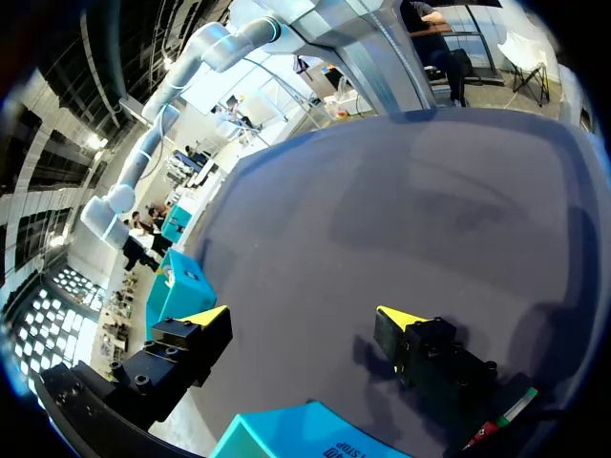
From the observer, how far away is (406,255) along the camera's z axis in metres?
0.264

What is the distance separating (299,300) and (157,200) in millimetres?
6624

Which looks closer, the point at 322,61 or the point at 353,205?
the point at 353,205

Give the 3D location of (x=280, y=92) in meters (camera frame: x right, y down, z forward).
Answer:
(-0.411, -2.467, 2.877)

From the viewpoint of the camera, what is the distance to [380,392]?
0.605 ft

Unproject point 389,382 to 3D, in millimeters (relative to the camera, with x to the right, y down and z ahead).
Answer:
(107, 187, 187)

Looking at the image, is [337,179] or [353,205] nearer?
[353,205]

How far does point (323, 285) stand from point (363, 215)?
0.471 ft

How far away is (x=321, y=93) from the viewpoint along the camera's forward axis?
8.184 feet

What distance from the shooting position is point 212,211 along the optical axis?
3.212ft

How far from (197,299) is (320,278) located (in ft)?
1.224

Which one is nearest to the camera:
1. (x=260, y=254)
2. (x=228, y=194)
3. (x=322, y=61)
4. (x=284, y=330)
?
(x=284, y=330)

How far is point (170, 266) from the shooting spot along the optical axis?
0.668 metres

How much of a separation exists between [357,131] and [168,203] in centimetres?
464.7

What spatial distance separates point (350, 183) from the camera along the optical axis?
413 millimetres

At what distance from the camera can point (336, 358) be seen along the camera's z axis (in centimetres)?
25.0

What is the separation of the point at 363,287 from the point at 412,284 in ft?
0.249

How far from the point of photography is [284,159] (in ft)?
2.307

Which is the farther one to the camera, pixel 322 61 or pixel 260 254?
pixel 322 61

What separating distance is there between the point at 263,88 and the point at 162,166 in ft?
13.710

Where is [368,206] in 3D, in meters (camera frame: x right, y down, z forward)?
(0.117, -0.049, 0.354)

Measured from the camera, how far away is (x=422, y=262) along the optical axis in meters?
0.242

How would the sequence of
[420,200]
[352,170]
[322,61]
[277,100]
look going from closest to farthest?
1. [420,200]
2. [352,170]
3. [322,61]
4. [277,100]
